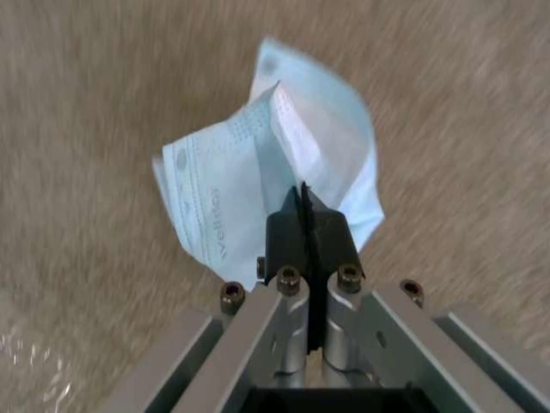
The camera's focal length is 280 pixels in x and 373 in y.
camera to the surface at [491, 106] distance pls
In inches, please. about 7.0in
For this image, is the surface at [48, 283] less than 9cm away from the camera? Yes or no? no
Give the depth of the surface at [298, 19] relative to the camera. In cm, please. about 16.2cm
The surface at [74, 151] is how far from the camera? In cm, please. about 13.8cm
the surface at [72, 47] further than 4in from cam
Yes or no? yes
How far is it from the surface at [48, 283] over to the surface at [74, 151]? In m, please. about 0.049m
